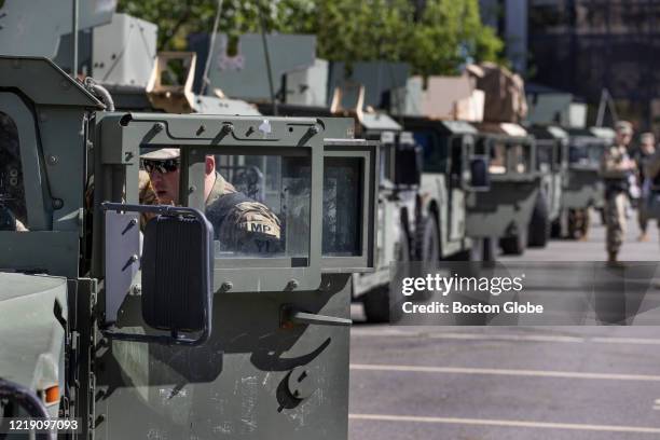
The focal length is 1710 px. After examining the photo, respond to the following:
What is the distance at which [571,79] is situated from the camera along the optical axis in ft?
204

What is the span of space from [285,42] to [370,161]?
10.1 meters

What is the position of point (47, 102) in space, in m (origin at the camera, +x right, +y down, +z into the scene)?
(-0.81, -0.33, 4.88)

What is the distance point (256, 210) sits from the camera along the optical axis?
5.18 m

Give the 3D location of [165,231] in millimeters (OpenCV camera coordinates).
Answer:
(-426, 29, 4426)

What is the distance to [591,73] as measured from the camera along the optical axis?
6188 cm

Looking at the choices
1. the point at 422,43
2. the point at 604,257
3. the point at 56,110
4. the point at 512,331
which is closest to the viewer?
the point at 56,110

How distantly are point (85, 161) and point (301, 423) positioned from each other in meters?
1.11

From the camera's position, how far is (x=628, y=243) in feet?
93.0

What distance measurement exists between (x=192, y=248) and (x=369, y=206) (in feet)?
3.61

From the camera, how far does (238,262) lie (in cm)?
506

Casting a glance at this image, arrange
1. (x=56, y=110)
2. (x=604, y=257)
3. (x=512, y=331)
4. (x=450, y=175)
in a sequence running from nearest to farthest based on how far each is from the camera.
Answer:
1. (x=56, y=110)
2. (x=512, y=331)
3. (x=450, y=175)
4. (x=604, y=257)

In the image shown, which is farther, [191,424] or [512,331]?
[512,331]

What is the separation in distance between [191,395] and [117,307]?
521mm

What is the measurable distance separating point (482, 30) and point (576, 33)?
1619 cm

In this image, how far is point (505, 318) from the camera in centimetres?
657

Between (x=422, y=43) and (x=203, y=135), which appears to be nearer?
(x=203, y=135)

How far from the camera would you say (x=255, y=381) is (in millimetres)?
5293

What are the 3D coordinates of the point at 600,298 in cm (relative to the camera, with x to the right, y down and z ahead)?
(116, 33, 730)

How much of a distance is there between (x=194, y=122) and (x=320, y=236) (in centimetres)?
53

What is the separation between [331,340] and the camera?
5457 mm

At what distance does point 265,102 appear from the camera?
14461 mm

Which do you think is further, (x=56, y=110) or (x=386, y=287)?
(x=386, y=287)
